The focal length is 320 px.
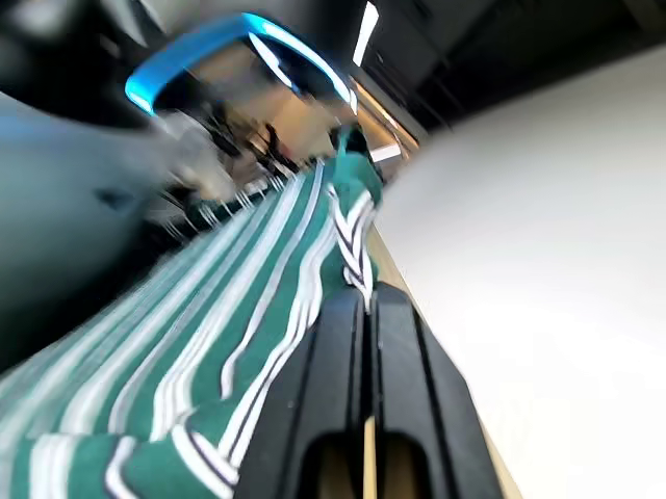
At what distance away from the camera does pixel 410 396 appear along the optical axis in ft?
0.20

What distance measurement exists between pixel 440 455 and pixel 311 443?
23 mm

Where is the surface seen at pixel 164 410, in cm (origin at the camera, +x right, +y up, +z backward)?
(-7.7, -6.4, -14.1)

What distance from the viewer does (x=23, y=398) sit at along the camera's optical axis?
0.20 m

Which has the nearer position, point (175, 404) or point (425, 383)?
point (425, 383)

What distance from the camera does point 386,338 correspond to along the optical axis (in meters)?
0.07

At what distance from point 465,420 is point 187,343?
155mm

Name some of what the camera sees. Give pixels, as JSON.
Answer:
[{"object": "T-shirt", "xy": [350, 222]}]

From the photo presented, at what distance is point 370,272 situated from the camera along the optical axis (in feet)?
0.31

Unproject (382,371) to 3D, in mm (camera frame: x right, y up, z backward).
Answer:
(9, -21, -65)

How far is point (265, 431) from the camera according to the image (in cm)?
6.0

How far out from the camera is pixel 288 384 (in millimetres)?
66

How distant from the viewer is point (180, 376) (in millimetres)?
155

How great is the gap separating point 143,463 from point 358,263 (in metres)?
0.11

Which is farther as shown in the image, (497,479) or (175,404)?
(175,404)

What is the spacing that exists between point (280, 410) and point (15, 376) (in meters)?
0.28

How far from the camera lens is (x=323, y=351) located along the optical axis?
6.8cm
